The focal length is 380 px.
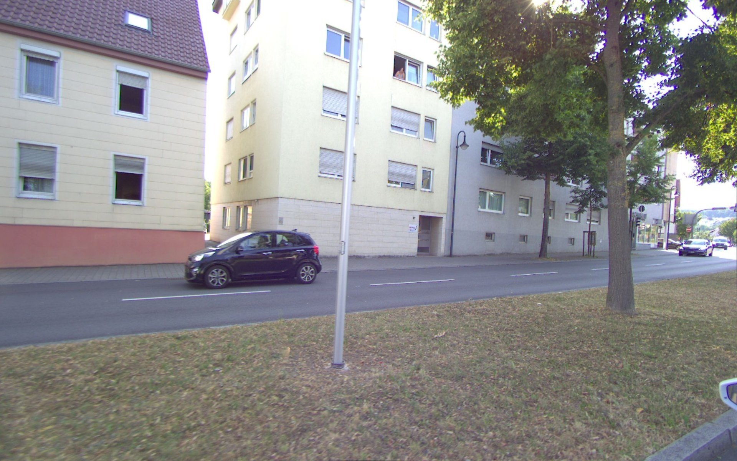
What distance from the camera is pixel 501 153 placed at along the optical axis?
21251mm

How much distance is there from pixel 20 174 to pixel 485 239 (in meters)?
21.9

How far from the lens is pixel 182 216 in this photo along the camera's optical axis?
13.9 m

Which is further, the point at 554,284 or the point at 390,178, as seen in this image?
the point at 390,178

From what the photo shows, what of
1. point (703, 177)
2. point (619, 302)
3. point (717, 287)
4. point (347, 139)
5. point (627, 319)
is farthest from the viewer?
point (703, 177)

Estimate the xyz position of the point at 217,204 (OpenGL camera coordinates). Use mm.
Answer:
(-10139, 1826, -24939)

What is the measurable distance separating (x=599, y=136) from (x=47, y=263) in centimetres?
1516

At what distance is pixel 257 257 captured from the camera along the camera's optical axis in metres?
9.98

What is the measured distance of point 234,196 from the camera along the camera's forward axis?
21.3 m

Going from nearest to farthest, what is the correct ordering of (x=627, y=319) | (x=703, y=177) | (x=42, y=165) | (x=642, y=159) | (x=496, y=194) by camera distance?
(x=627, y=319) → (x=42, y=165) → (x=703, y=177) → (x=496, y=194) → (x=642, y=159)

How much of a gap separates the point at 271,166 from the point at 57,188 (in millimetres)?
7341

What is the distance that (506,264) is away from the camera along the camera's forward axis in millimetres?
17365

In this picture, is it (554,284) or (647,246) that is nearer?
(554,284)

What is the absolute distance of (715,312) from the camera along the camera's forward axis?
7062 mm

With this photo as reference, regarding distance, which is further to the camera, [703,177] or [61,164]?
[703,177]

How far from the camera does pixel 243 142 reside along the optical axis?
2026 centimetres

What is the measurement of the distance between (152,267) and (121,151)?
406cm

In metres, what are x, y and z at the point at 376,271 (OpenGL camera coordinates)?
(0.18, -1.32, -13.64)

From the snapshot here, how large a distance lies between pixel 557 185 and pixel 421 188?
14117 mm

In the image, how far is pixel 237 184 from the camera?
21.1 m

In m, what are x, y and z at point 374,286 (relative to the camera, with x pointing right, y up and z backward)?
(0.09, -1.35, -10.04)

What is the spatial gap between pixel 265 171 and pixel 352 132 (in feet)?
46.1

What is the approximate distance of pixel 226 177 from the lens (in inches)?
918
